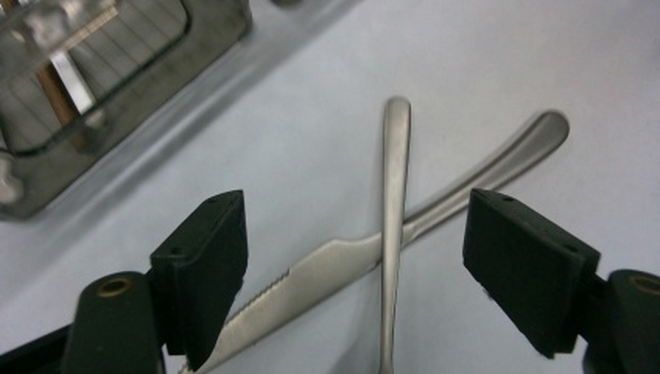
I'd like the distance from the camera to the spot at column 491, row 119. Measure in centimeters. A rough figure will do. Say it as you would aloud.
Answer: Eighteen centimetres.
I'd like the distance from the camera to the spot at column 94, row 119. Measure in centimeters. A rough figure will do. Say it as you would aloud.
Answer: Fourteen centimetres.
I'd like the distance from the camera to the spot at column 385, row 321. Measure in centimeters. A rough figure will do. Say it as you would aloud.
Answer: Fifteen centimetres.
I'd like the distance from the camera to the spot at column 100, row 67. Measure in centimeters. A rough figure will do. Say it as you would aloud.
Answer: Seventeen centimetres.
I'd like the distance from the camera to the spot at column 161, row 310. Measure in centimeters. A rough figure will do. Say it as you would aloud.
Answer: Seven centimetres.
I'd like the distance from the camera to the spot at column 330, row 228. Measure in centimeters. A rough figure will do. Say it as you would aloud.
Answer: Sixteen centimetres.
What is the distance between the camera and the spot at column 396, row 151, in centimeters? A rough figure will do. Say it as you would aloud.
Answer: Seventeen centimetres.
